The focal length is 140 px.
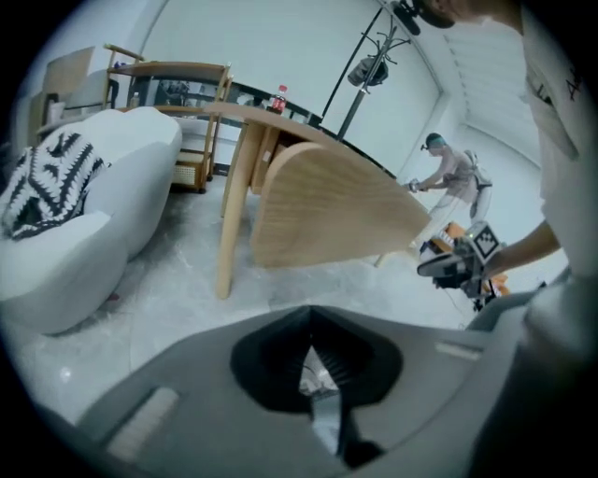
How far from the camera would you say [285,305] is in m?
0.411

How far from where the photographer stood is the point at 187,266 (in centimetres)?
35.4

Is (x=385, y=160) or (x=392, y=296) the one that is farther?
(x=385, y=160)

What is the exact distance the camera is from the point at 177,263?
34.4cm

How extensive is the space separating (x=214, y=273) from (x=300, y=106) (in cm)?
146.2

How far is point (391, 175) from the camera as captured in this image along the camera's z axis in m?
2.046

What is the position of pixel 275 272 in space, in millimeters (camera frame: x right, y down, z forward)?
(-112, 133, 494)

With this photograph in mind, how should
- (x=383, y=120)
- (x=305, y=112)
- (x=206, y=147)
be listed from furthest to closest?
1. (x=383, y=120)
2. (x=305, y=112)
3. (x=206, y=147)

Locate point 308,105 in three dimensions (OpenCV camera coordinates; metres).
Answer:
(0.021, -1.185, 1.021)

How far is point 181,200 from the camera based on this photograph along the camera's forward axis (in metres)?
0.554

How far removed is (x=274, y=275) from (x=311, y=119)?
1529mm

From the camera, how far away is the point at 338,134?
2.834 feet

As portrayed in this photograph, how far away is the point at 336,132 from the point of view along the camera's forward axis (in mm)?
1289

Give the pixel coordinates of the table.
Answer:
(327, 205)

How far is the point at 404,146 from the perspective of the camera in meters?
1.719

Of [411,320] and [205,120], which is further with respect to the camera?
[205,120]

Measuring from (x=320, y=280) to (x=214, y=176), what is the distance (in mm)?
995

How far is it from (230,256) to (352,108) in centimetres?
113.8
